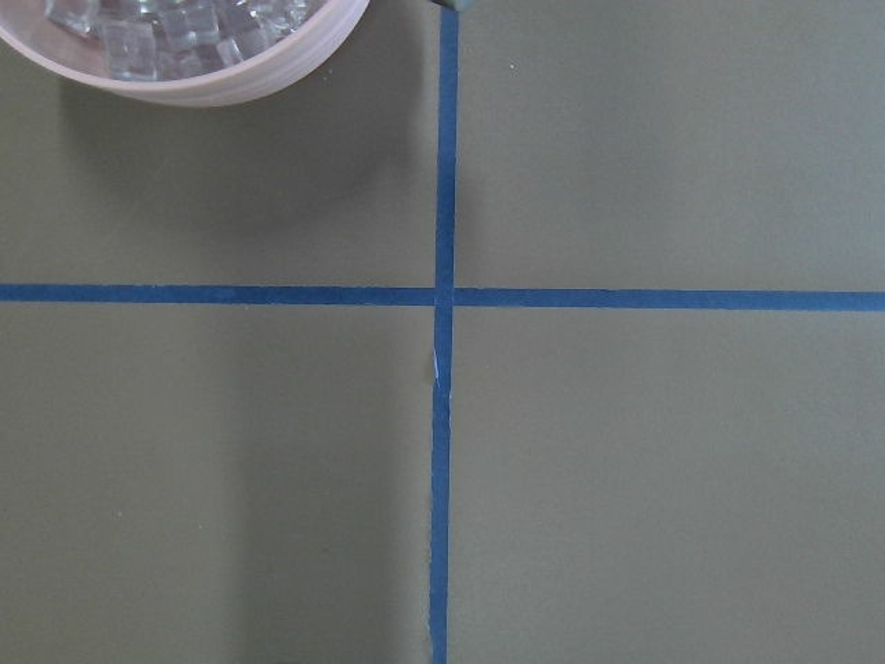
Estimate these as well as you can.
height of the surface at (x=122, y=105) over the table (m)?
0.000
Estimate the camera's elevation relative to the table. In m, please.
0.347
